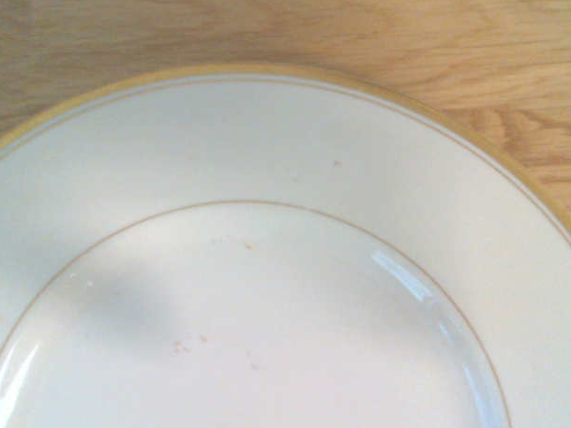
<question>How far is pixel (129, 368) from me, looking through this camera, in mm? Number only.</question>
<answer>198</answer>
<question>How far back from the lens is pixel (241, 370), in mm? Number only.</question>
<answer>197</answer>
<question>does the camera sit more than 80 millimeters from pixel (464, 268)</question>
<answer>Yes.</answer>
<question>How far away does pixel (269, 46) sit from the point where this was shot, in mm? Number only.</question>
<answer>203</answer>
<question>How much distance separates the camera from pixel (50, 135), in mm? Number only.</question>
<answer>179</answer>
